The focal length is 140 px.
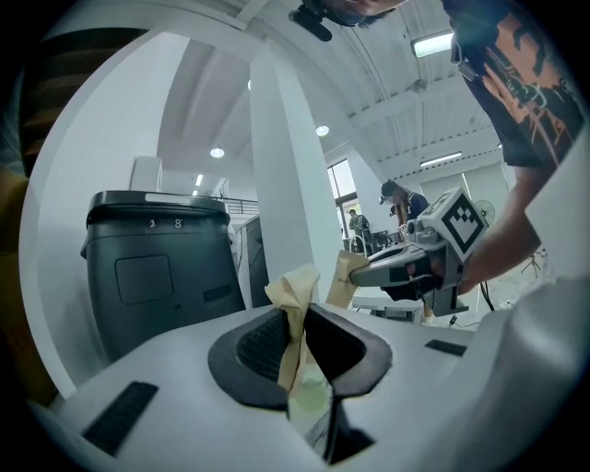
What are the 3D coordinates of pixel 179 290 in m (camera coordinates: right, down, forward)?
(-0.343, 0.169, 0.325)

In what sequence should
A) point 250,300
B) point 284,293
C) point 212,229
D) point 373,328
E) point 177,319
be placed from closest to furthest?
point 373,328
point 284,293
point 177,319
point 212,229
point 250,300

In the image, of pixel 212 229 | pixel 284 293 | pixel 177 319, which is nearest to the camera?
pixel 284 293

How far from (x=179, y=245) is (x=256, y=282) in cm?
55.5

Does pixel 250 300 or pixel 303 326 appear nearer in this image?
pixel 303 326

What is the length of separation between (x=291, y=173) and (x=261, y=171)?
187mm

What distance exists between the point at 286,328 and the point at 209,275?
0.442 m

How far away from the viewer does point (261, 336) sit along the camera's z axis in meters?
0.069

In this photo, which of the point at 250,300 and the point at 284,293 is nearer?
the point at 284,293

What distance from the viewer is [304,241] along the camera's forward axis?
393 millimetres

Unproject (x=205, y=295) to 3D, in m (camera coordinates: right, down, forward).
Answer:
(-0.295, 0.202, 0.388)

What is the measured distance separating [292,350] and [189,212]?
46.9 centimetres

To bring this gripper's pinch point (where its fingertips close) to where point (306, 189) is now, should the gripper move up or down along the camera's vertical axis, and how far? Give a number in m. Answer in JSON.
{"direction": "up", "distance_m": 0.190}

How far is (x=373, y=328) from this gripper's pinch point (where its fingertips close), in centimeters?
6.1

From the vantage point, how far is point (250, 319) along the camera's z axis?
7.5 cm

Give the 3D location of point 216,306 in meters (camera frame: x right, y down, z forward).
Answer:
(-0.271, 0.249, 0.409)

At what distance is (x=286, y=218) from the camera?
1.443ft

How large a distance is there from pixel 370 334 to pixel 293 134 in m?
0.543

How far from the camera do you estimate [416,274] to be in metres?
0.103

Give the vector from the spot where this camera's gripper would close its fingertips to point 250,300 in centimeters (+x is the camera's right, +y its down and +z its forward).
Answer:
(-32.1, 41.5, 78.3)

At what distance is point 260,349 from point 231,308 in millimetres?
495

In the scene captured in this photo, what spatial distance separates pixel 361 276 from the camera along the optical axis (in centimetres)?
13.2

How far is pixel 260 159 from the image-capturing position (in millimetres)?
533

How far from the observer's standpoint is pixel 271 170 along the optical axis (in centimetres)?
48.3

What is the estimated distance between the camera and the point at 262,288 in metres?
0.782

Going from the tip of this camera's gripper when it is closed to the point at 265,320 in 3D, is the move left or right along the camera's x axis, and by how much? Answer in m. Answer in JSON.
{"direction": "left", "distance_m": 0.026}

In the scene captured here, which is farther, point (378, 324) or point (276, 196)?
point (276, 196)
